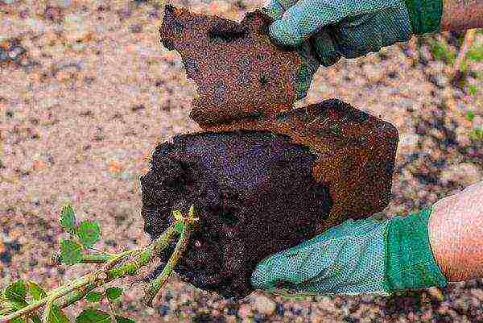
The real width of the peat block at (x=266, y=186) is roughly 0.17 m.
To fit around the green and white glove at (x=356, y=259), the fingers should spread 0.09 m.
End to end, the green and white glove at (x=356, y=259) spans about 0.21 m.
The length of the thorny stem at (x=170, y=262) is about 0.13 m.
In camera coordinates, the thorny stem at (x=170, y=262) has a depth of 1.26 m.
